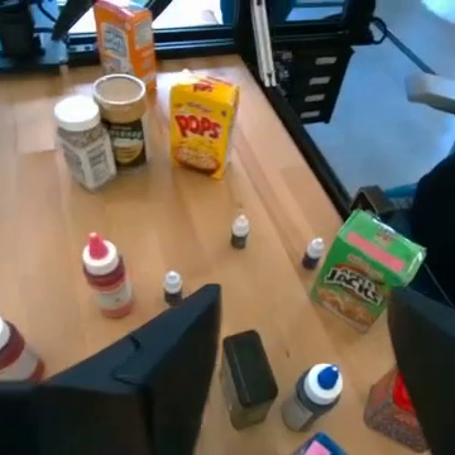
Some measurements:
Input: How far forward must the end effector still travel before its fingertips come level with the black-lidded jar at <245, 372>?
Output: 16.5 cm
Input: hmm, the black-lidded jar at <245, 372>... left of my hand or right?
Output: left
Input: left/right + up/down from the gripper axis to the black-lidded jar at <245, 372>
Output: 2.6 cm left, then 15.6 cm down
